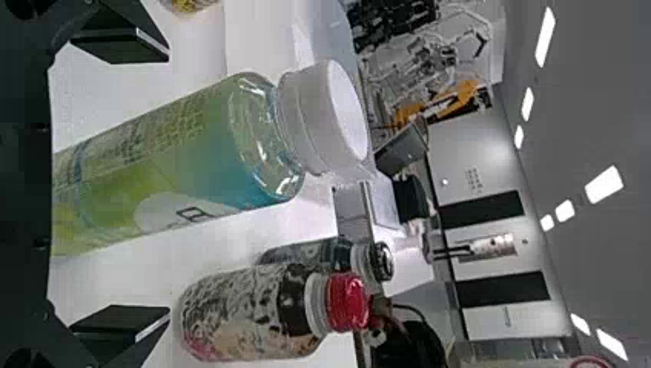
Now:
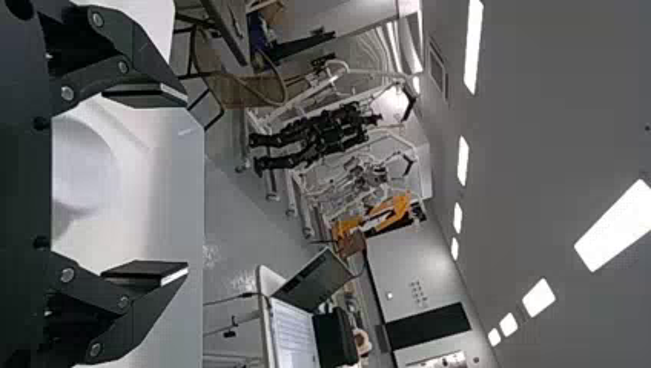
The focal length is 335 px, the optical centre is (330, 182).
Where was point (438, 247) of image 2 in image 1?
[500, 135]
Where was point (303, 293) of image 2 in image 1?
[388, 161]
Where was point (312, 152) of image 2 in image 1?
[379, 34]
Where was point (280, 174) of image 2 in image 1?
hidden
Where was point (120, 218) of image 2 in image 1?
hidden
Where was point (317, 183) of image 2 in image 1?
[377, 68]
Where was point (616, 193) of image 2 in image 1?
out of view
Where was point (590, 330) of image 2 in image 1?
out of view
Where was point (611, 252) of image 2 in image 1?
out of view
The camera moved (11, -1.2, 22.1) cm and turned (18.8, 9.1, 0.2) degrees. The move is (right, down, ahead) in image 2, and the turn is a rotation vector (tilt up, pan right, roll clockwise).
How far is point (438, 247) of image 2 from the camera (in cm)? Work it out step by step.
Match in image 1: (500, 135)
Lens distortion: small
Corrected for the turn = (500, 135) rotated by (-18.8, -9.1, -0.2) degrees = (438, 245)
Disparity in y = 245 - 247 = -2 px, too small to triangulate
Depth ≈ 735.1 cm
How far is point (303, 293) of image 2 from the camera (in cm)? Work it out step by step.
Match in image 1: (388, 161)
Lens distortion: small
Corrected for the turn = (388, 161) rotated by (-18.8, -9.1, -0.2) degrees = (335, 273)
Disparity in x = 335 - 303 = 32 px
Pixels from centre = 335 - 330 = 5 px
Depth = (focal length · move right - pixels from centre · move ahead) / disparity = (335 · 11 - 5 · 22.1) / 32 = (3685 - 110.5) / 32 = 3574.5 / 32 = 111.7 cm
